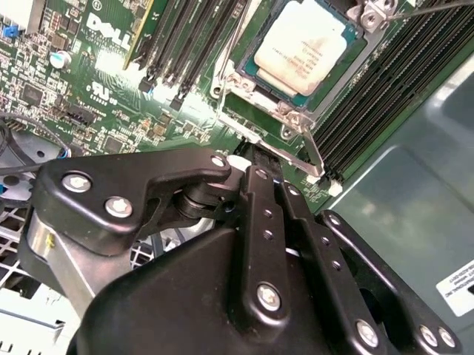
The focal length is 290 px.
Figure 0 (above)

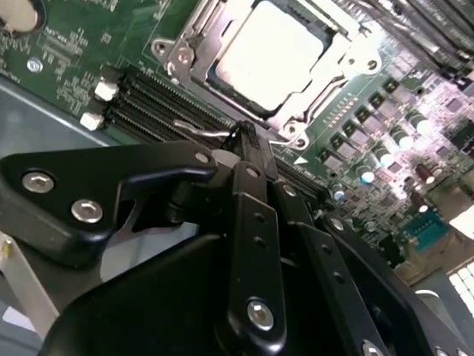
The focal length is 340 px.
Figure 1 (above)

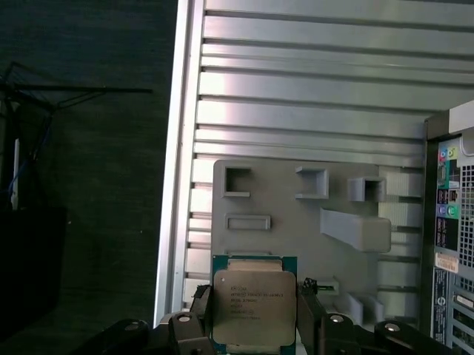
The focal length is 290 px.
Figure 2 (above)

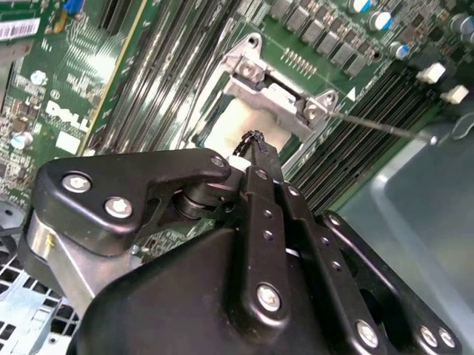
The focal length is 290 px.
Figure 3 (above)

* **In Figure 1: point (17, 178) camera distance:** 3 inches
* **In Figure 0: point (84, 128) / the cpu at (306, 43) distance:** 6 inches
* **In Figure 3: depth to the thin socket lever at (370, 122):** 7 inches
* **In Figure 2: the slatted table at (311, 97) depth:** 16 inches
